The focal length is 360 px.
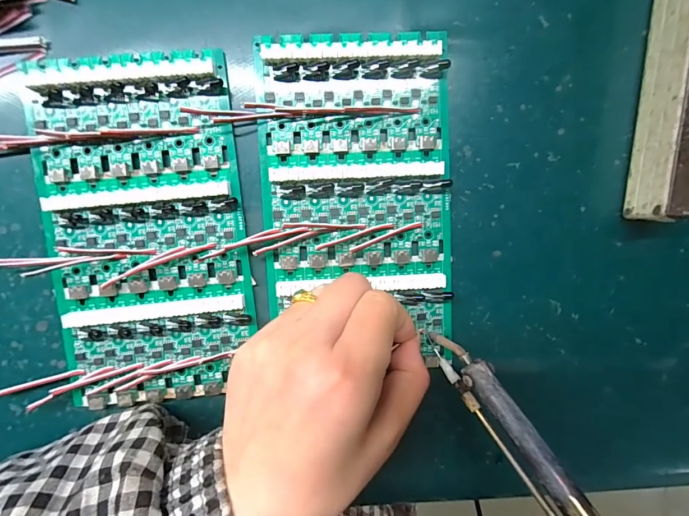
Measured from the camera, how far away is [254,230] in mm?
204

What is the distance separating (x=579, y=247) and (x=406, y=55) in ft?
0.497

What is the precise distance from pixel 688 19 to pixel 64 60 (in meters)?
0.322

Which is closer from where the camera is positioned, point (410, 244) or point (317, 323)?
point (317, 323)

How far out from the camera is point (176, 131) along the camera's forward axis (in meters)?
0.196

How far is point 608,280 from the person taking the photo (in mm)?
219

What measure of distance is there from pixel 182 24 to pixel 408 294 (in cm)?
19.7

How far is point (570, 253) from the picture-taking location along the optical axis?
218 millimetres

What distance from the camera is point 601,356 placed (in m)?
0.225

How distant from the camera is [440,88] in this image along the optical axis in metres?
0.201

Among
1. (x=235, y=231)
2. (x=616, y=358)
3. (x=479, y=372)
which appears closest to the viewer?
(x=479, y=372)

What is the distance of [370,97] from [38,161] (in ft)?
0.598

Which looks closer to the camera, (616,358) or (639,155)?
(639,155)

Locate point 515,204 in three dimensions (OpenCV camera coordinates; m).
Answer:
(0.101, -0.032, 0.213)

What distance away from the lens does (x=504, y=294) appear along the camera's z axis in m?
0.218

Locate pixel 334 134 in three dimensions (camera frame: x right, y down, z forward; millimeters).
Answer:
(-5, -69, 201)

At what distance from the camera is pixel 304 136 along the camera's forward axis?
19.9 cm

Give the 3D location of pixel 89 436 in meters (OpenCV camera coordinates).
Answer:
(-0.130, 0.091, 0.184)

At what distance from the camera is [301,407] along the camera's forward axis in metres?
0.143

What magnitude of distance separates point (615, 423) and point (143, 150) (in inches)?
12.97

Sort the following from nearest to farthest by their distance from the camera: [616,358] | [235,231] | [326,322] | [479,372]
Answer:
[326,322] < [479,372] < [235,231] < [616,358]

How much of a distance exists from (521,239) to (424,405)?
0.119 m

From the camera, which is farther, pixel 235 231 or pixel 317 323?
pixel 235 231
